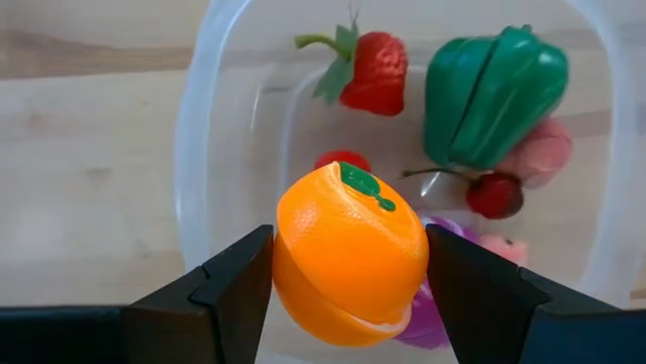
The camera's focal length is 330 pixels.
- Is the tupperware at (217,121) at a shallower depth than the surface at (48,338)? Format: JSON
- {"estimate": false}
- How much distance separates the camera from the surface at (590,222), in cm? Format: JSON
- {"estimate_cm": 17.0}
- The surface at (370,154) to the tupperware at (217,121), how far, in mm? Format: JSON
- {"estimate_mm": 75}
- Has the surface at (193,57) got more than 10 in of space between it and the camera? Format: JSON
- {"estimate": false}
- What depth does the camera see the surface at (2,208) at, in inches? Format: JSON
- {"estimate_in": 6.2}
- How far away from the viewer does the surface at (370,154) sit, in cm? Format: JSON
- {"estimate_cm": 16.0}
